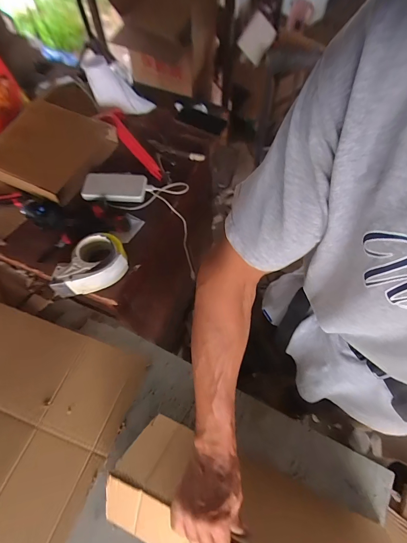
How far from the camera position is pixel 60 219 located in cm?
80.5

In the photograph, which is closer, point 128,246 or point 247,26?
point 128,246

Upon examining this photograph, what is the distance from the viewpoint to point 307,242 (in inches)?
12.39

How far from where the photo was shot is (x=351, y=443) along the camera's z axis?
4.026 feet

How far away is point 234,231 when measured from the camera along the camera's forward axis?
345 millimetres

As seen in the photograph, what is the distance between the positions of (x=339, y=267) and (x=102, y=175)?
737 mm

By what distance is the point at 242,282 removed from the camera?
15.19 inches

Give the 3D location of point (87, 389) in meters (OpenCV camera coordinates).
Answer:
(-0.245, 0.249, 0.661)

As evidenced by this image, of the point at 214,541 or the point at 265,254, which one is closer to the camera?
the point at 265,254

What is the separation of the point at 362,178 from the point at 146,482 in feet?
1.582

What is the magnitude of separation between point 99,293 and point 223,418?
0.436 m

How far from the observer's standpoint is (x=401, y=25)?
0.610 feet

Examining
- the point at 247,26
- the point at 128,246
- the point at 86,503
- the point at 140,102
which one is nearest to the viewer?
the point at 86,503

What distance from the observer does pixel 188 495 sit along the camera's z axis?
40.9 cm

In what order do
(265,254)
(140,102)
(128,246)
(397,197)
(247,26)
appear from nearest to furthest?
(397,197), (265,254), (128,246), (140,102), (247,26)

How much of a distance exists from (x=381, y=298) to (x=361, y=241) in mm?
52

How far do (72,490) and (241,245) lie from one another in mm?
579

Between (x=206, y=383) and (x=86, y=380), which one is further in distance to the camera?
(x=86, y=380)

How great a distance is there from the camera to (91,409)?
25.43 inches

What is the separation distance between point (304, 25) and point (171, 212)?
2232 millimetres

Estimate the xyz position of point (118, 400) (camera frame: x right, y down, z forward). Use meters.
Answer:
(-0.181, 0.272, 0.661)

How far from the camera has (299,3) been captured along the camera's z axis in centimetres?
205.5

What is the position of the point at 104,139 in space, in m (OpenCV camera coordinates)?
(-0.295, -0.392, 0.930)
